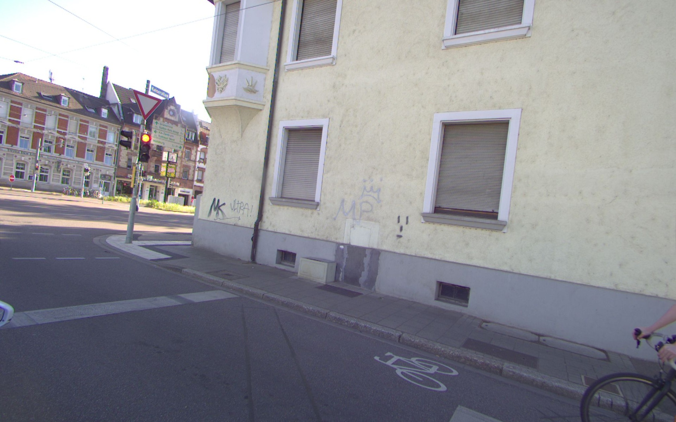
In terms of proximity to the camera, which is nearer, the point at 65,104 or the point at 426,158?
the point at 426,158

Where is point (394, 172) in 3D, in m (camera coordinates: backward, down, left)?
(-7.22, -0.97, -1.14)

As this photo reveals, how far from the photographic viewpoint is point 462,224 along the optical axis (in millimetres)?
6377

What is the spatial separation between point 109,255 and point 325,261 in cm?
516

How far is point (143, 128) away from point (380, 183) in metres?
61.2

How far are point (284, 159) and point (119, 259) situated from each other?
4.43 metres

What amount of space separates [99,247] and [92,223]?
21.4 ft

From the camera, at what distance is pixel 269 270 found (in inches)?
323

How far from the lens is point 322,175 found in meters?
8.13

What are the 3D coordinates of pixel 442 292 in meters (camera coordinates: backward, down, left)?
(-6.71, 1.33, -1.99)

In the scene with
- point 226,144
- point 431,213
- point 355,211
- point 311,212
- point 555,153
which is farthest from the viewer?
point 226,144

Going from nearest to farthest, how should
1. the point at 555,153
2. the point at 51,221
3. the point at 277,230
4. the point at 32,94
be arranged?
the point at 555,153
the point at 277,230
the point at 51,221
the point at 32,94

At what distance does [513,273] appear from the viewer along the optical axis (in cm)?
595

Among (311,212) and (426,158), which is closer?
(426,158)

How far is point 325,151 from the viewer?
814 centimetres

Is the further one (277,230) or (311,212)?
(277,230)

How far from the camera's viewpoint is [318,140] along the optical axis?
333 inches

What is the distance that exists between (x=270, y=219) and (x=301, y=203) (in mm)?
1176

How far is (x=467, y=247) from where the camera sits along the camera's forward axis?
21.0 ft

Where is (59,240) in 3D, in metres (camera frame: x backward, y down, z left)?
(-9.31, 0.52, 7.51)

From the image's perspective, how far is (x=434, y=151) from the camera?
6.78 meters

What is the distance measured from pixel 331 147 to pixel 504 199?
3.85 meters

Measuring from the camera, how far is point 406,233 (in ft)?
23.0
